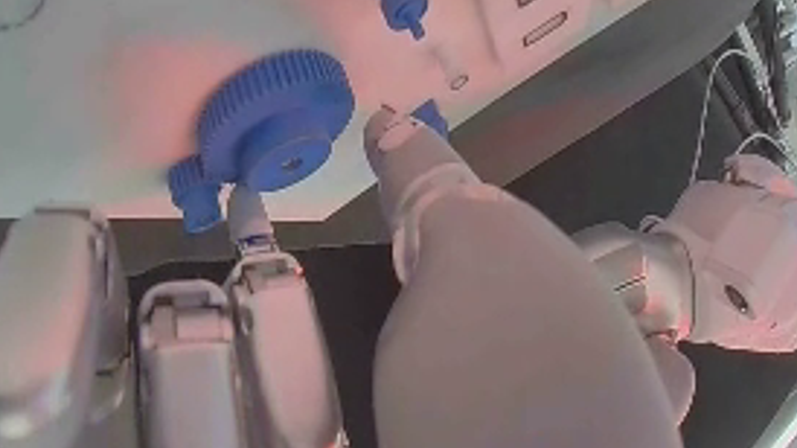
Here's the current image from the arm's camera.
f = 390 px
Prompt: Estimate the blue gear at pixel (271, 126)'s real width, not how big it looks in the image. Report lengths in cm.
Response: 5.7

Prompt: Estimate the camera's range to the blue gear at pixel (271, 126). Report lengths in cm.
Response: 12.6

